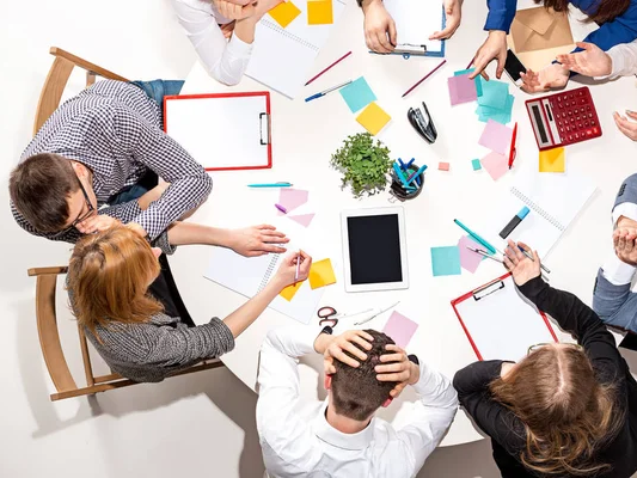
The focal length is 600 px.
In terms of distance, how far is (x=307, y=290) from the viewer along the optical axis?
1771 mm

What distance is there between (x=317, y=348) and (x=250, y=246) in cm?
36

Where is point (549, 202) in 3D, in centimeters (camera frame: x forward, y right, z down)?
(180, 69, -11)

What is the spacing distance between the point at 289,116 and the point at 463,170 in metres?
0.55

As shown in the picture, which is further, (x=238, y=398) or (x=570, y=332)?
(x=238, y=398)

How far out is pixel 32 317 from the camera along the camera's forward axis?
8.19 feet

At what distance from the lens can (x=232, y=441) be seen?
2454 millimetres

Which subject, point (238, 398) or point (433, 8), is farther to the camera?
point (238, 398)

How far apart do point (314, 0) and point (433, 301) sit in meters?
0.99

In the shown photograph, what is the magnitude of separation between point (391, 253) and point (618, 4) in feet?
3.51

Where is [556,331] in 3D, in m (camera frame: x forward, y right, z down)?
(1.75, 0.69, 0.27)

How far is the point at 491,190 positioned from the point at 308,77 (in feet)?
2.15

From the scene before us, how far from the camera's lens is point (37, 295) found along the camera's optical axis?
1.67 metres

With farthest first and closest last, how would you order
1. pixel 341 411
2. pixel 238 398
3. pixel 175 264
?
pixel 238 398 > pixel 175 264 > pixel 341 411

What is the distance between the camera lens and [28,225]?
1.72 meters

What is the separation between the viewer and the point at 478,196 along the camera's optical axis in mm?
1803

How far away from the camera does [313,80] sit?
1.84 meters

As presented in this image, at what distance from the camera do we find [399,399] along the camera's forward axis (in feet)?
5.67

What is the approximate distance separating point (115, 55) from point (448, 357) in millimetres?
1934

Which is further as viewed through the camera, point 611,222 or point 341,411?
point 611,222

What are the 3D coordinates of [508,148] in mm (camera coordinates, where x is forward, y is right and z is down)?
(1822, 577, -274)

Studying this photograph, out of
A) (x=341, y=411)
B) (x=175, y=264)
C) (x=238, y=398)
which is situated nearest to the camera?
(x=341, y=411)

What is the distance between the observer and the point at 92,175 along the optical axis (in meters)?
1.79
